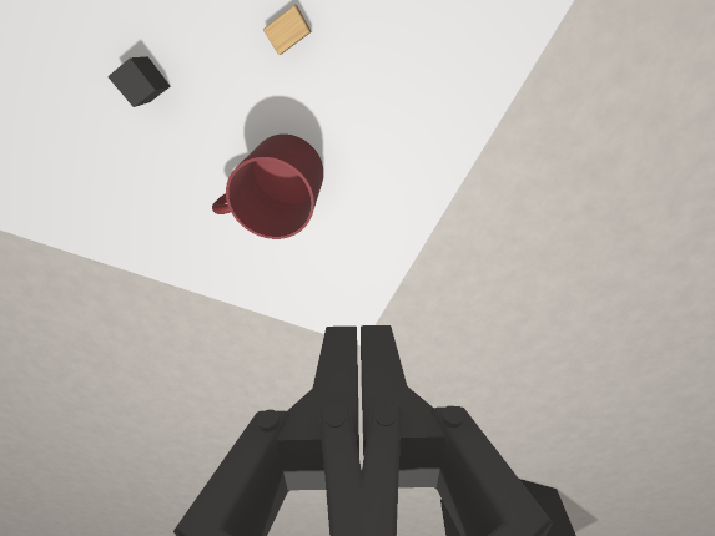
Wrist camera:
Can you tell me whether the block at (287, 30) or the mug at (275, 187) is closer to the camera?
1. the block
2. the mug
1.
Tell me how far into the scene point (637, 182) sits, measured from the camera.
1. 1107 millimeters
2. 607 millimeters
1.
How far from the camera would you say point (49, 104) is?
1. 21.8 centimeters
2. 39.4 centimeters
2.
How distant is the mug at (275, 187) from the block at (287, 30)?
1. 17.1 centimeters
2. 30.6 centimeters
1.
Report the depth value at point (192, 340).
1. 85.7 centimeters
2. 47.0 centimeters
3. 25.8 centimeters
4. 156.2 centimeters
4.
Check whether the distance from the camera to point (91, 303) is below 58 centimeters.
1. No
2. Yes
1.
